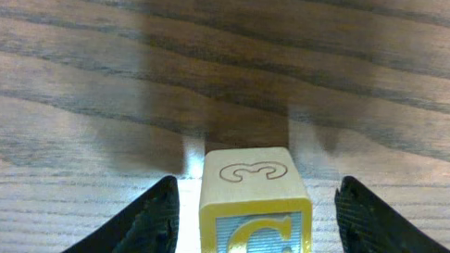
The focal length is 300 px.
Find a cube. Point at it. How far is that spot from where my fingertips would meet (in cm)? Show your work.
Where the fingertips would meet: pixel (252, 194), depth ≈ 9.5 cm
Cube: pixel (255, 198), depth ≈ 7.6 cm
Ahead = object depth − fingertip depth = 7.6 − 9.5 = -1.9 cm
Right of the fingertips ≈ 0.1 cm
Down from the fingertips ≈ -0.6 cm
Straight-line distance = √(ahead² + right² + down²) = √((-1.9)² + 0.1² + (-0.6)²) = 2.0 cm
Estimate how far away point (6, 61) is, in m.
0.090
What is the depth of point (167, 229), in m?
0.086
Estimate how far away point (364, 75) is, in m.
0.104
